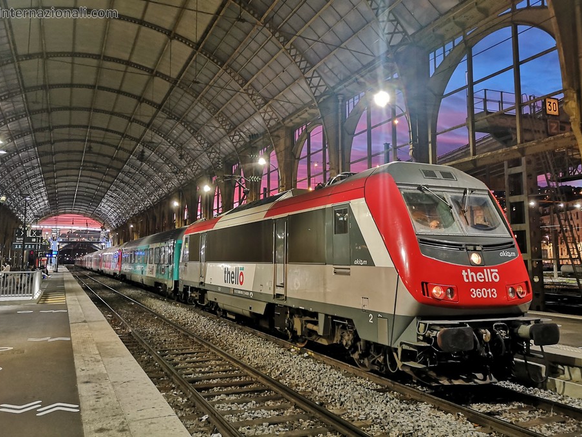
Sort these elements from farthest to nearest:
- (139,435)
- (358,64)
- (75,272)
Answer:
(75,272)
(358,64)
(139,435)

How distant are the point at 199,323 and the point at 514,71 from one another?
532 inches

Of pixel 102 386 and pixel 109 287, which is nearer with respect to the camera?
pixel 102 386

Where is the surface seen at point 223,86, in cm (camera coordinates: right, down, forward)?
(-463, -901, 2886)

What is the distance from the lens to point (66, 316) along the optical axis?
14.4m

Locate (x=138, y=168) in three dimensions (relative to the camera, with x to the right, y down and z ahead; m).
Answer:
(-18.68, -6.09, 51.49)

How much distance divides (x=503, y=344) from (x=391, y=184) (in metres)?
2.80

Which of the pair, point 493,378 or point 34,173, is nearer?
point 493,378

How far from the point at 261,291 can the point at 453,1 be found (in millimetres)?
13010

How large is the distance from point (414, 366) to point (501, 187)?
50.3 feet

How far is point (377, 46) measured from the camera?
1971cm

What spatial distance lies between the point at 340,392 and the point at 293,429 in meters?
1.47

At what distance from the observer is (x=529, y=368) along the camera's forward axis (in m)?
7.36

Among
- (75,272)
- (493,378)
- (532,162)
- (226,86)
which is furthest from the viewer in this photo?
(75,272)

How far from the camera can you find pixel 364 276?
698cm

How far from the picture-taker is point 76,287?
99.9 ft

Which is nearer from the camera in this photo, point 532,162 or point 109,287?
point 532,162

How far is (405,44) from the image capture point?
56.2 feet

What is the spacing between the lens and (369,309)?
6.80 meters

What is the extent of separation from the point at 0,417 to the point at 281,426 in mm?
3491

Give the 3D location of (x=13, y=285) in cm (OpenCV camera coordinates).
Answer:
(-1285, 312, 1941)

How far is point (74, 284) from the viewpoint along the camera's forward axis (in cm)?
3330

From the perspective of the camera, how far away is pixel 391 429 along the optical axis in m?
5.22
